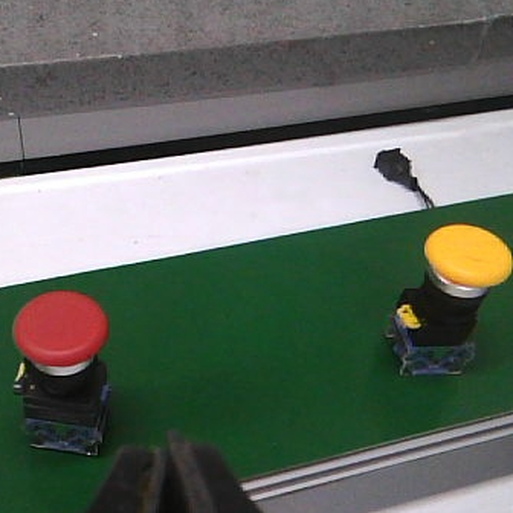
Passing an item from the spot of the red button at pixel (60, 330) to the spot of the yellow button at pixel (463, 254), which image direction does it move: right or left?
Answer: Right.
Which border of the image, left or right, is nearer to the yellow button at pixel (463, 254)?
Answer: Right.
